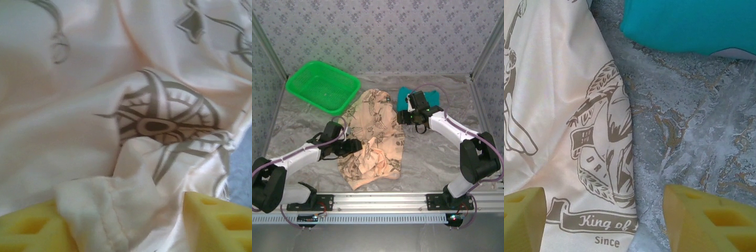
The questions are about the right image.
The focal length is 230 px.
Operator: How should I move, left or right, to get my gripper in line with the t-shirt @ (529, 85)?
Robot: Left
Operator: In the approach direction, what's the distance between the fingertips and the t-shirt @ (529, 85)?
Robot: Approx. 0.115 m
